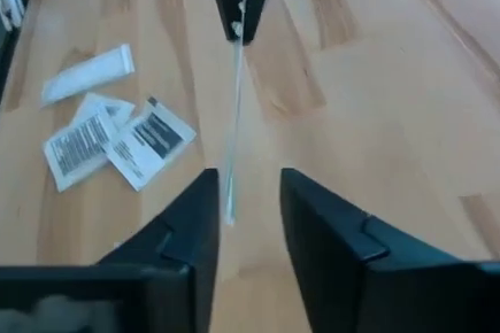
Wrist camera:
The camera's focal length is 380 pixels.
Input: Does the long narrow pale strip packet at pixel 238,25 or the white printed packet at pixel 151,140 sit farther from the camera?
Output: The white printed packet
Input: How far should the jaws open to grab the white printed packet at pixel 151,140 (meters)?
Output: About 0.055m
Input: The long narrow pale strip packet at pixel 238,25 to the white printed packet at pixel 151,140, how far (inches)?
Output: About 5.8in
